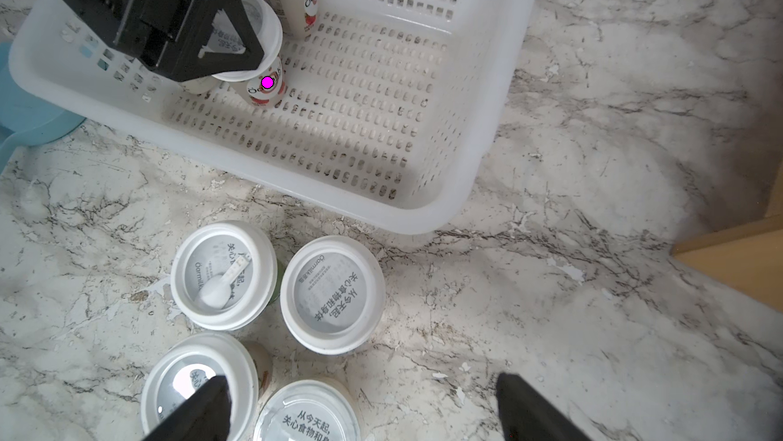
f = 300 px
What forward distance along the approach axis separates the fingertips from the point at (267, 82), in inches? 9.2
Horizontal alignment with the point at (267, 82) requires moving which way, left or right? left
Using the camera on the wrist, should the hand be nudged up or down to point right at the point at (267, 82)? up
